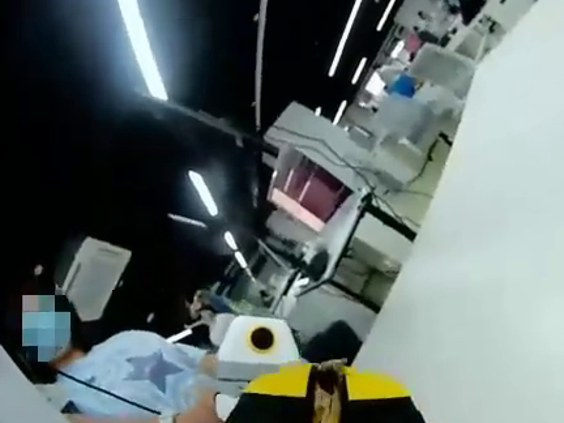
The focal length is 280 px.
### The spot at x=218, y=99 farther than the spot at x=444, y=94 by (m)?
1.36

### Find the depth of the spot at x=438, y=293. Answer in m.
0.33

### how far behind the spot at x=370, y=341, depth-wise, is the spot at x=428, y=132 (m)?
1.84

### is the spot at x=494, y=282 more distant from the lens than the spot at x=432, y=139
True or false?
false

